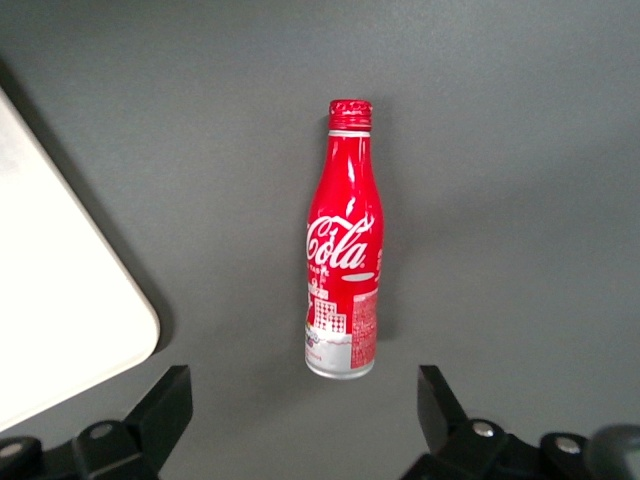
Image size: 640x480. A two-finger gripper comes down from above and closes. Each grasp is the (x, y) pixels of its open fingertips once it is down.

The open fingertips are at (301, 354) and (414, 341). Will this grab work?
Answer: No

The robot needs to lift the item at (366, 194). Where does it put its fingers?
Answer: [[293, 237], [395, 240]]

